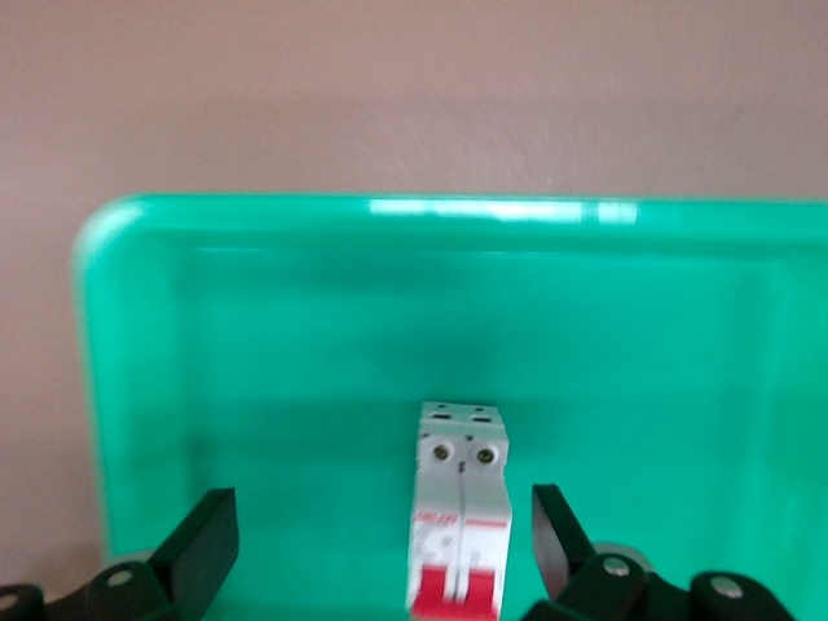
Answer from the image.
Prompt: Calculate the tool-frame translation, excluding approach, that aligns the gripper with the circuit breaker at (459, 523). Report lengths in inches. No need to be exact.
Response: The move is 1 in right and 1 in down.

